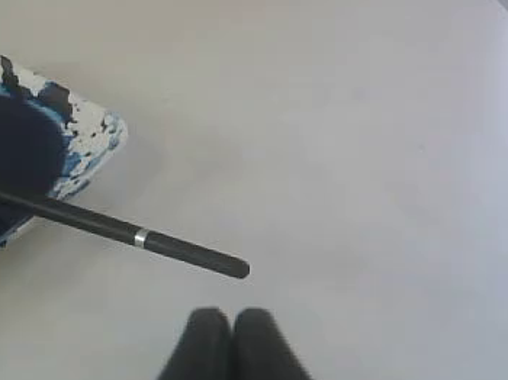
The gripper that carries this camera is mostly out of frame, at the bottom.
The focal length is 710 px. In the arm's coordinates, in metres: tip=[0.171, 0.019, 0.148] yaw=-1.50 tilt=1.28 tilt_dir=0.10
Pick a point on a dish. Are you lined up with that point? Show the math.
Dish: pixel (92, 129)
Going straight down, the gripper lands: below the picture
Error right in the picture ~ -0.093 m
Error up in the picture ~ 0.304 m
Picture right, in the arm's axes = (cos(yaw), sin(yaw)) = (cos(-1.50), sin(-1.50)) = (0.071, -0.997)
Picture up, in the arm's axes = (-sin(yaw), cos(yaw)) = (0.997, 0.071)
Move = error right * picture right + error up * picture up = -0.093 * (0.071, -0.997) + 0.304 * (0.997, 0.071) = (0.296, 0.114) m
Goal = tip + move = (0.171, 0.019) + (0.296, 0.114) = (0.467, 0.133) m
Distance to move = sqrt(0.296**2 + 0.114**2) = 0.317 m
Lined up (within 0.02 m)? 0.317 >= 0.02, so no
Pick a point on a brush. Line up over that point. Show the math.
Brush: pixel (83, 215)
Going straight down, the gripper lands: below the picture
Error right in the picture ~ -0.078 m
Error up in the picture ~ 0.196 m
Picture right, in the arm's axes = (cos(yaw), sin(yaw)) = (cos(-1.50), sin(-1.50)) = (0.071, -0.997)
Picture up, in the arm's axes = (-sin(yaw), cos(yaw)) = (0.997, 0.071)
Move = error right * picture right + error up * picture up = -0.078 * (0.071, -0.997) + 0.196 * (0.997, 0.071) = (0.190, 0.092) m
Goal = tip + move = (0.171, 0.019) + (0.190, 0.092) = (0.361, 0.111) m
Distance to move = sqrt(0.190**2 + 0.092**2) = 0.211 m
Lined up before moving (within 0.02 m)? 0.211 >= 0.02, so no
